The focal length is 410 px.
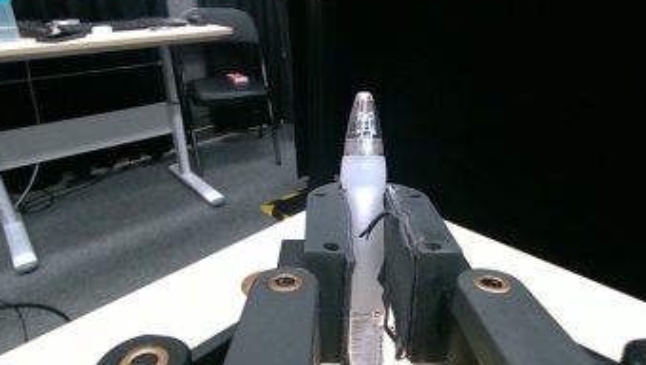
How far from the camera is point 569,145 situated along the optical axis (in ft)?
2.76

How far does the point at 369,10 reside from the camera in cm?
122.6

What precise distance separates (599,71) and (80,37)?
58.13 inches

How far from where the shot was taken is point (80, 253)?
5.150 ft

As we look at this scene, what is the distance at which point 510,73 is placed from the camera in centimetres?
91.2

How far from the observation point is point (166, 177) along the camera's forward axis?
2.18 m

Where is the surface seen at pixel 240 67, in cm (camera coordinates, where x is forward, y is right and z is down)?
(255.4, -50.3, -69.9)

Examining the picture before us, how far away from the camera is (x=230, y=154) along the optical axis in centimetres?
245.6

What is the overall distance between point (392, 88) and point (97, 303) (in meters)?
1.15

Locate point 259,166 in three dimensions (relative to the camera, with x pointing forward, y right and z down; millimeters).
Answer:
(2298, -351, -87)

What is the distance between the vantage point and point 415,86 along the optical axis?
1153mm

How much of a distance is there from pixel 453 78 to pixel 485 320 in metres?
1.06

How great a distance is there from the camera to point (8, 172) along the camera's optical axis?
6.087 feet

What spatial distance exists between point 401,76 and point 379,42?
0.13m

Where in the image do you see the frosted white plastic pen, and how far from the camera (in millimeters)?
(363, 173), 89 millimeters

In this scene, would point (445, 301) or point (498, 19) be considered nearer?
point (445, 301)

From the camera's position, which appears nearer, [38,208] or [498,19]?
[498,19]

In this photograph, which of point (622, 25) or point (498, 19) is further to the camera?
point (498, 19)
